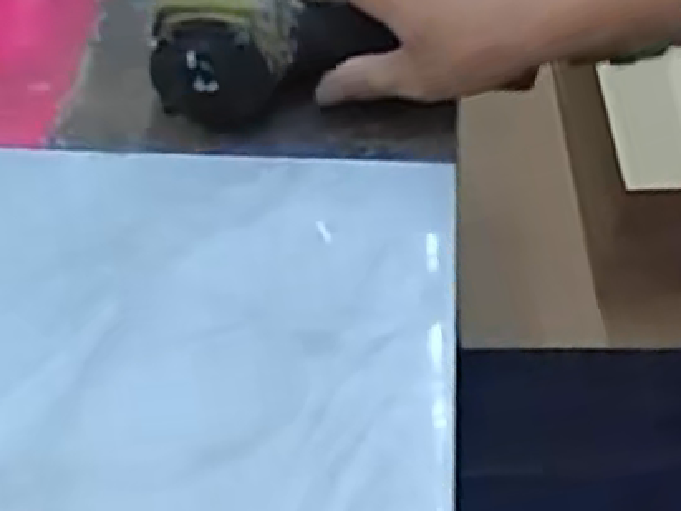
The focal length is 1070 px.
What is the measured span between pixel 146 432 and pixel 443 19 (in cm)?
22.8

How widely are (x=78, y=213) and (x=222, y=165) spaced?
0.07 m

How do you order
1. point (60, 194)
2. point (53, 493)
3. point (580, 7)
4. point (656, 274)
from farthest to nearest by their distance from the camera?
point (656, 274)
point (60, 194)
point (580, 7)
point (53, 493)

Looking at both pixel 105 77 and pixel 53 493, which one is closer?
pixel 53 493

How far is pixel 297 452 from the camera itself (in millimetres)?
415

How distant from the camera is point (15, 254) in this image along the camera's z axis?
490mm

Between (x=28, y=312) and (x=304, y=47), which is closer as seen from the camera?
(x=28, y=312)

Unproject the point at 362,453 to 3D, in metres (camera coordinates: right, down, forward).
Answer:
(0.008, 0.078, 0.414)

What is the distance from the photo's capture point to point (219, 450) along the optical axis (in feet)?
1.38

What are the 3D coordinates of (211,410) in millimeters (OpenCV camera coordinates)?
(-53, 64, 432)

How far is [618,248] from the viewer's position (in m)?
0.77

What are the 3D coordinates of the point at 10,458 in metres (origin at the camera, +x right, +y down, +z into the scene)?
(-0.130, 0.080, 0.414)

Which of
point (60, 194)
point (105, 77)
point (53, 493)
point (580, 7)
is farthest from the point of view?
point (105, 77)

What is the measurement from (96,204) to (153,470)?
0.15m

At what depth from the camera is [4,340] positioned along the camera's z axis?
45.5cm

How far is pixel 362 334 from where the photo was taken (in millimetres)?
452

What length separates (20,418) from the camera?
427mm

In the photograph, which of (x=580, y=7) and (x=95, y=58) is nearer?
(x=580, y=7)

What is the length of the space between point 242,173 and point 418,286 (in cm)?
11.1

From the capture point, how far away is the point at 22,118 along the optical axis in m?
0.57

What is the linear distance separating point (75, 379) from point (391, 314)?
0.449ft

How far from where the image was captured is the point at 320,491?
40.2 cm

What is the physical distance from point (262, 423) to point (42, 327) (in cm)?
11.2
